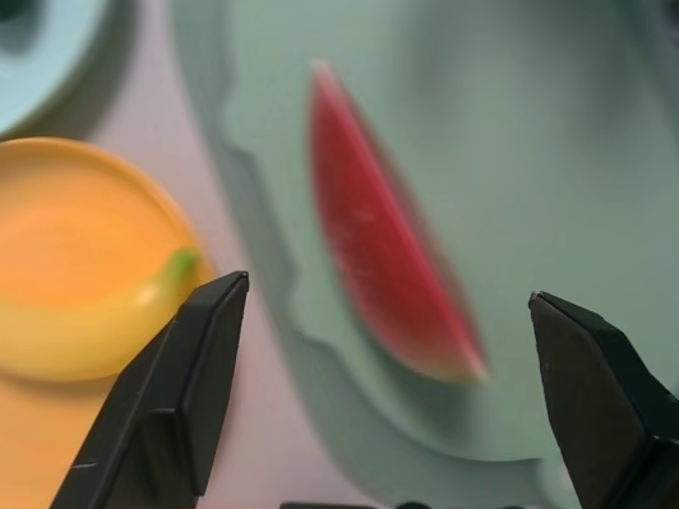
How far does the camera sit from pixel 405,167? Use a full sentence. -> The distance between the lens and pixel 405,167 is 23.6 cm.
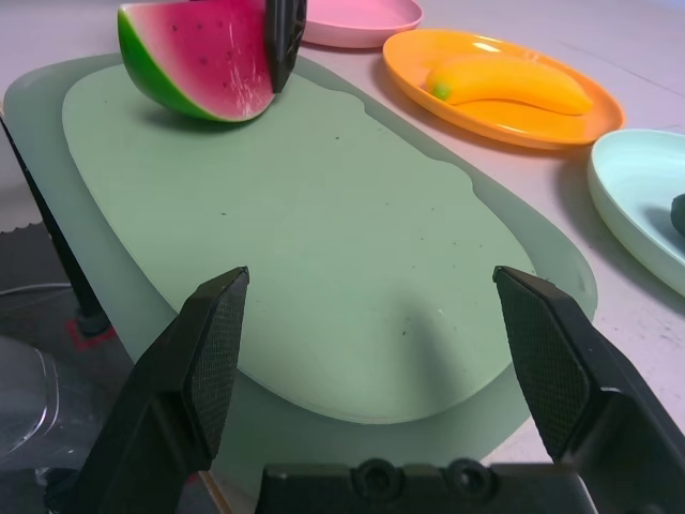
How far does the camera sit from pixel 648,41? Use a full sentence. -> The distance between the lens and pixel 648,41 is 59.4 cm.
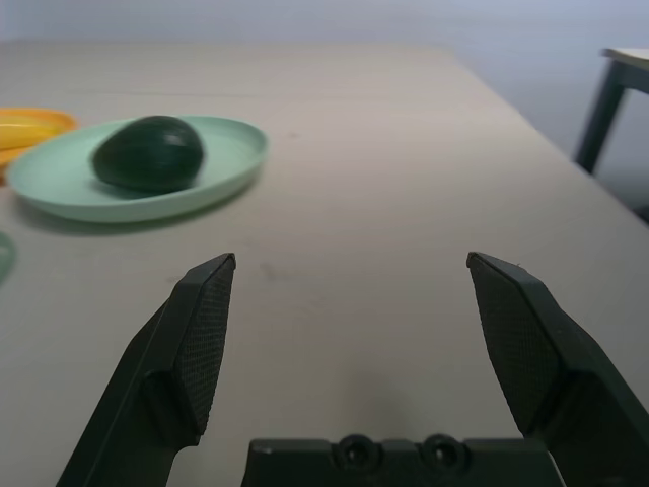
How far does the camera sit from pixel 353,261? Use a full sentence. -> The distance between the lens and pixel 353,261 is 22.7 cm.
